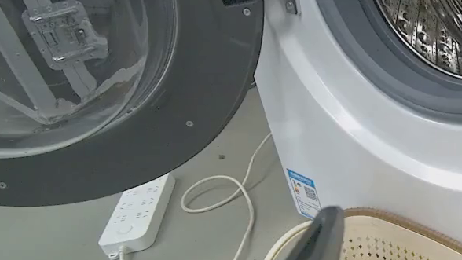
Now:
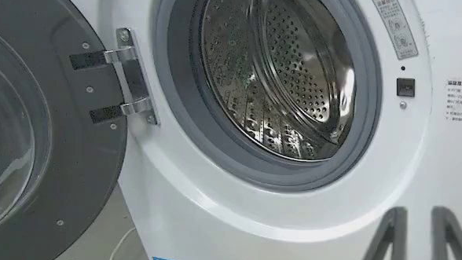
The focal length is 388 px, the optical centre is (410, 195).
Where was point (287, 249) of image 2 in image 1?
[434, 193]
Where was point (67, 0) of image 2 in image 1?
out of view
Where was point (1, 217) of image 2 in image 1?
[128, 112]
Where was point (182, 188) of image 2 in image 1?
[320, 97]
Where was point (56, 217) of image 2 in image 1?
[186, 117]
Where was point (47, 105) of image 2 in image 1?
out of view
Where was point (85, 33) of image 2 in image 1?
out of view
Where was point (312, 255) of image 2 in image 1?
out of view
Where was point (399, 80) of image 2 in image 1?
out of view
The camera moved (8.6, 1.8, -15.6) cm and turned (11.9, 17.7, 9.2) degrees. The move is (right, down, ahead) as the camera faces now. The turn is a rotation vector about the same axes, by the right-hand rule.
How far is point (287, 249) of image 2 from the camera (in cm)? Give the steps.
In image 1: (434, 193)
Lens distortion: small
Without the rotation = (434, 193) rotated by (-11.9, -17.7, -9.2) degrees = (318, 282)
Shift in y = 282 - 249 = 33 px
Pixels from centre = 282 - 195 = 87 px
Depth = (focal length * move down - pixels from centre * move ahead) / shift = (388 * 1.8 - 87 * (-15.6)) / 33 = (698.4 - (-1357.2)) / 33 = 2055.6 / 33 = 62.3 cm
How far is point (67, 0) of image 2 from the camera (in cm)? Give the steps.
In image 1: out of view, so can't triangulate
Depth ≈ 46.5 cm
